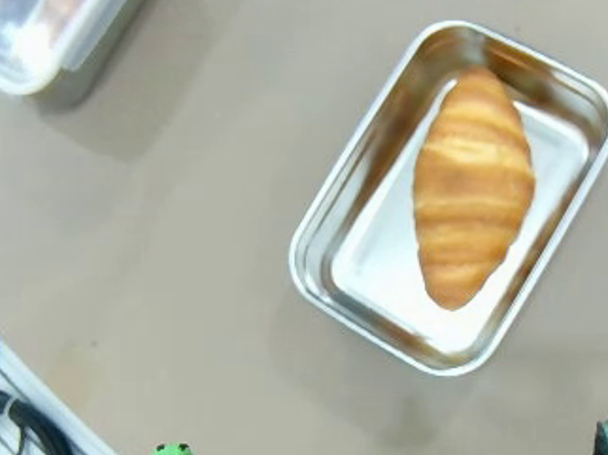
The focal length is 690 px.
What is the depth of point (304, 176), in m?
0.44
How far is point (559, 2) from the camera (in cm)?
42.3
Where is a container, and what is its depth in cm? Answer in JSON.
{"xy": [354, 255], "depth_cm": 42.9}
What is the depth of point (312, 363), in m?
0.43
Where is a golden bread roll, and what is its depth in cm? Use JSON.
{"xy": [474, 182], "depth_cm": 37.2}
